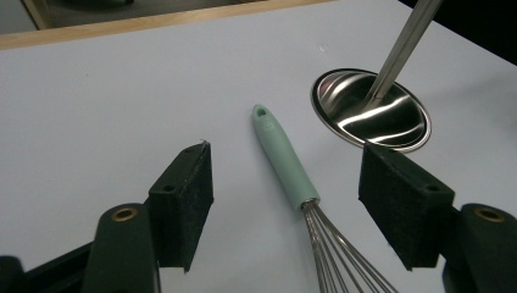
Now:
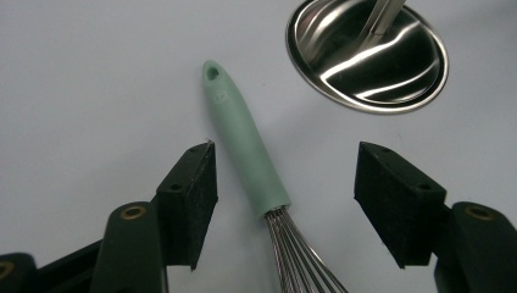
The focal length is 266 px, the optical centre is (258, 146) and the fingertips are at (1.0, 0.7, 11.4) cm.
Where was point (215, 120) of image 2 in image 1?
[262, 142]
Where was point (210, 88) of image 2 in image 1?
[259, 121]
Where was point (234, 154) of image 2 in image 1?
[278, 165]
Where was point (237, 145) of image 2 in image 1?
[280, 160]
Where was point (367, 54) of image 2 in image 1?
[372, 111]
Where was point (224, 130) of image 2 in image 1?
[271, 149]
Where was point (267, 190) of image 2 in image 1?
[301, 188]
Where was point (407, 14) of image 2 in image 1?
[400, 88]
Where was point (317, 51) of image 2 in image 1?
[334, 107]
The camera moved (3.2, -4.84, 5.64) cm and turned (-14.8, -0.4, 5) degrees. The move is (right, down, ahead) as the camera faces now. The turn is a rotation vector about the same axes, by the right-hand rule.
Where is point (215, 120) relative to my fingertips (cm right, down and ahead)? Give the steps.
In image 1: (262, 142)
Lens distortion: small
With the camera's turn undone = (262, 142) rotated by (14.8, 0.4, -5) degrees = (261, 71)
Disparity in y = 71 - 120 = -49 px
Pixels from centre = 71 - 146 = -75 px
Depth = (focal length * move down - pixels from centre * move ahead) / disparity = (266 * (-4.84) - (-75) * 5.64) / (-49) = (-1287.44 - (-423)) / (-49) = -864.44 / (-49) = 17.6 cm
Right of the camera = (x - centre x) * depth / focal length = (215 - 258) * 17.6 / 266 = -2.8 cm
Down from the camera = (y - centre y) * depth / focal length = (120 - 146) * 17.6 / 266 = -1.7 cm
From the fingertips = (right, down, depth) - fingertips = (-2.8, -1.7, 17.6) - (1.0, 0.7, 11.4) = (-3.8, -2.4, 6.2) cm
Between the fingers? no
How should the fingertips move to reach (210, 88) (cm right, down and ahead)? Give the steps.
In image 1: (259, 121)
Lens distortion: small
With the camera's turn undone = (259, 121) rotated by (14.8, 0.4, -5) degrees = (256, 48)
Disparity in x = 256 - 210 = 46 px
Pixels from centre = 256 - 258 = -2 px
Depth = (focal length * move right - pixels from centre * move ahead) / disparity = (266 * 3.2 - (-2) * 5.64) / 46 = (851.2 - (-11.28)) / 46 = 862.48 / 46 = 18.7 cm
Right of the camera = (x - centre x) * depth / focal length = (210 - 258) * 18.7 / 266 = -3.4 cm
Down from the camera = (y - centre y) * depth / focal length = (88 - 146) * 18.7 / 266 = -4.1 cm
From the fingertips = (right, down, depth) - fingertips = (-3.4, -4.1, 18.7) - (1.0, 0.7, 11.4) = (-4.4, -4.8, 7.3) cm
Between the fingers? no
